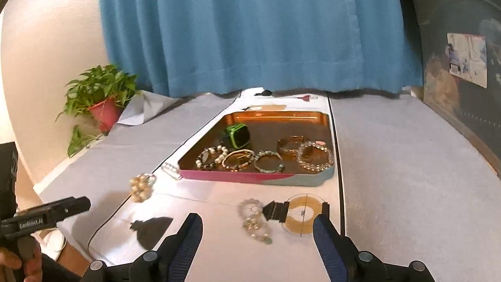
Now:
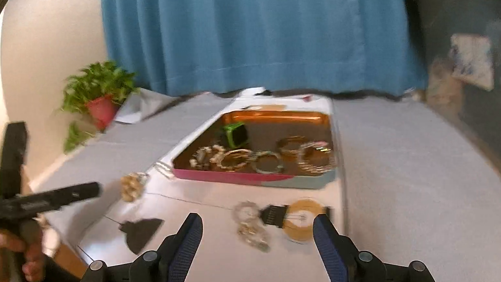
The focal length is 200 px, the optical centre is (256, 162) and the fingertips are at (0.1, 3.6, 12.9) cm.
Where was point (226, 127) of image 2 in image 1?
[229, 129]
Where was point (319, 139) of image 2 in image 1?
[318, 139]
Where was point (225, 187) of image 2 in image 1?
[230, 185]
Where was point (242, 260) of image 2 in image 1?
[247, 253]
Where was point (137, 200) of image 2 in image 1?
[146, 201]
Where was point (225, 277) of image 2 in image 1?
[232, 269]
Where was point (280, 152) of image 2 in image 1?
[280, 152]
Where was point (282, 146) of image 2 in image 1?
[283, 145]
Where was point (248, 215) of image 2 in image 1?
[251, 211]
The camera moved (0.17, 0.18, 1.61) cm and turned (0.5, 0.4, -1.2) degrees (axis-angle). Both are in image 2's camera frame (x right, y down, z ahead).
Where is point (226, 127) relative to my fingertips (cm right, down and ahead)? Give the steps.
In image 1: (229, 129)
Lens distortion: small
Corrected for the turn = (229, 129) rotated by (-0.5, -0.4, 1.2) degrees = (228, 130)
Parallax in y = 130 - 127 = 3 px, too small to triangulate
Depth by eye ≈ 33.8 cm
Right of the camera = (x - centre x) · depth / focal length = (226 - 256) · 33.8 / 200 = -5.1 cm
Down from the camera = (y - centre y) · depth / focal length = (127 - 162) · 33.8 / 200 = -5.9 cm
Offset = (right, down, depth) - fingertips = (-5.1, -5.9, 33.8) - (0.1, 3.6, 12.9) = (-5.2, -9.5, 20.9) cm
Would the fingertips close on that exact spot? no
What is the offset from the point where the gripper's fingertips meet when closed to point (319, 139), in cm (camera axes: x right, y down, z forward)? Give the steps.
In image 1: (318, 139)
Lens distortion: small
Corrected for the turn = (318, 139) rotated by (-0.5, -0.4, 1.2) degrees = (317, 142)
Parallax in y = 142 - 139 = 3 px, too small to triangulate
Depth by eye ≈ 34.7 cm
Right of the camera ≈ 11.5 cm
Down from the camera ≈ -4.2 cm
Offset = (right, down, depth) - fingertips = (11.5, -4.2, 34.7) - (0.1, 3.6, 12.9) = (11.4, -7.8, 21.8) cm
Would the fingertips close on that exact spot? no
